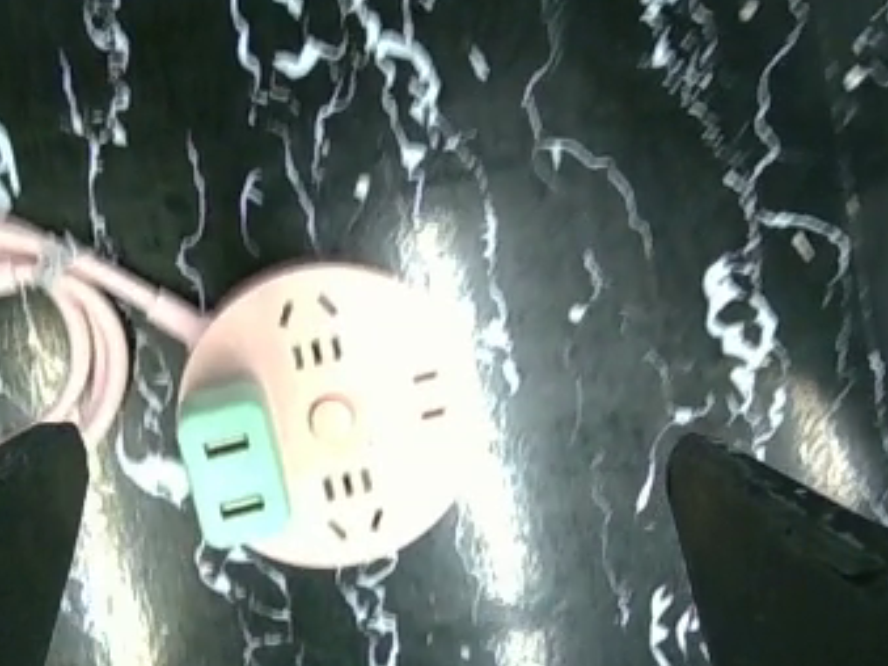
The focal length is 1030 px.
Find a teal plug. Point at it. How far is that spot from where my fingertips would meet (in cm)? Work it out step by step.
Where the fingertips would meet: pixel (378, 459), depth ≈ 14.9 cm
Teal plug: pixel (226, 436), depth ≈ 28.5 cm
Ahead = object depth − fingertip depth = 28.5 − 14.9 = 13.6 cm
Right of the fingertips ≈ -4.4 cm
Down from the fingertips ≈ 1.1 cm
Total distance = √(ahead² + right² + down²) = √(13.6² + (-4.4)² + 1.1²) = 14.3 cm
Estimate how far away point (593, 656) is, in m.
0.389
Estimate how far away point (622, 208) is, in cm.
37.1
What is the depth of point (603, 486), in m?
0.382
